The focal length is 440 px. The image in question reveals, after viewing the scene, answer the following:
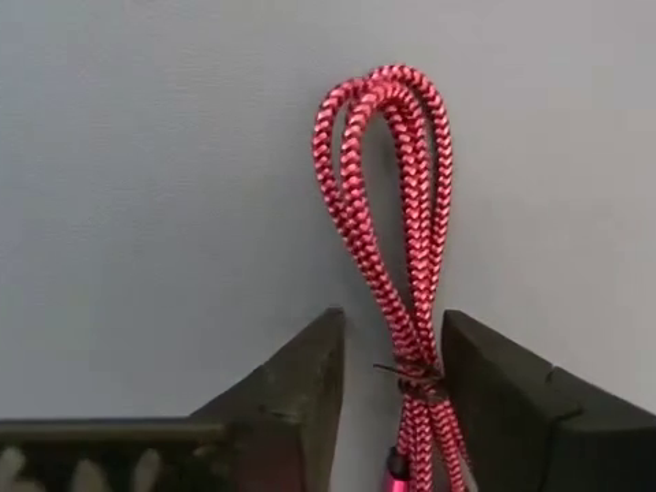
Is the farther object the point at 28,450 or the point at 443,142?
the point at 443,142

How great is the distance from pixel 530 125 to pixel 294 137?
2.06 inches

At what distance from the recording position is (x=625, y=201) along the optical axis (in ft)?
0.335

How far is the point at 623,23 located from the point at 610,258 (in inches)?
2.12

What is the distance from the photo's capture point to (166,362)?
0.325 ft

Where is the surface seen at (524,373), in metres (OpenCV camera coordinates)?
(0.032, 0.021, 0.069)

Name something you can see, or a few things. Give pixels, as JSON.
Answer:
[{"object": "red cable", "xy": [384, 239]}]

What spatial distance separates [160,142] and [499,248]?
0.252 ft

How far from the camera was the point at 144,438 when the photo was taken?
0.035m

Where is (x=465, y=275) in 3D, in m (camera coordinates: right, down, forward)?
(0.032, 0.007, 0.102)

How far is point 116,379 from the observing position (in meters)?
0.099

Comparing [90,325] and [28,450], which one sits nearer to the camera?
[28,450]

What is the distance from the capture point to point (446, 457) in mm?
106

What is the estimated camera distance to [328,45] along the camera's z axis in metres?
0.089

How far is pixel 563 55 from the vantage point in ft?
0.305

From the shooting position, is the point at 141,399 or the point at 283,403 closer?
the point at 283,403

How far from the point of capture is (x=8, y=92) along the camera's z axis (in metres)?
0.085

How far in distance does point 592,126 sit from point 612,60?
0.048 feet
